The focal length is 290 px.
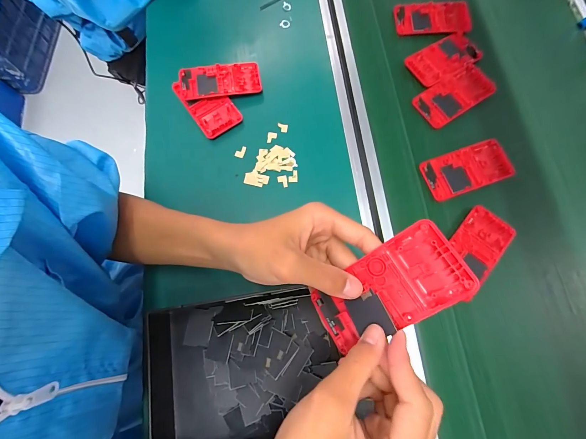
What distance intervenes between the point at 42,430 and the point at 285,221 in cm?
22.4

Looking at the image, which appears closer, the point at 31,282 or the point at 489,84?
the point at 31,282

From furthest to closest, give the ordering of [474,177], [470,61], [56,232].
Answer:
1. [470,61]
2. [474,177]
3. [56,232]

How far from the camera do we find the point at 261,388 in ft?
1.034

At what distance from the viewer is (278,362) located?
1.032ft

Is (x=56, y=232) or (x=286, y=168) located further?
(x=286, y=168)

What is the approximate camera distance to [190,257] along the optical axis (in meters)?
0.294

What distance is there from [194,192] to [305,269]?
26.6 centimetres

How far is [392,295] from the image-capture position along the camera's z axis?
224mm

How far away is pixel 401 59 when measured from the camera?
471mm

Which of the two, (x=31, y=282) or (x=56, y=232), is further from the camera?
(x=56, y=232)

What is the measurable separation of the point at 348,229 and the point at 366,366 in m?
0.104

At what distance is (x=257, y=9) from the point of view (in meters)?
0.499

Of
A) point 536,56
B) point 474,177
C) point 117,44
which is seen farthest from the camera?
point 117,44

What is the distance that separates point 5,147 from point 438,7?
619 millimetres

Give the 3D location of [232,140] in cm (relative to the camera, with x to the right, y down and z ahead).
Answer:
(-9.3, -12.0, 43.5)

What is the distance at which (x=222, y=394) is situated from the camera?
32.6 centimetres

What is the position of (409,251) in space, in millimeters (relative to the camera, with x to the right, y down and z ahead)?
(93, 26, 227)

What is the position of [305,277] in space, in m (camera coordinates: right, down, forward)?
(0.010, 0.045, 0.222)

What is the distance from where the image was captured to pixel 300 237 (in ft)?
0.796

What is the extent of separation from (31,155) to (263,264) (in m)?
0.197

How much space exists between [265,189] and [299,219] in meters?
0.179

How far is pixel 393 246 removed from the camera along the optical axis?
22.8 cm
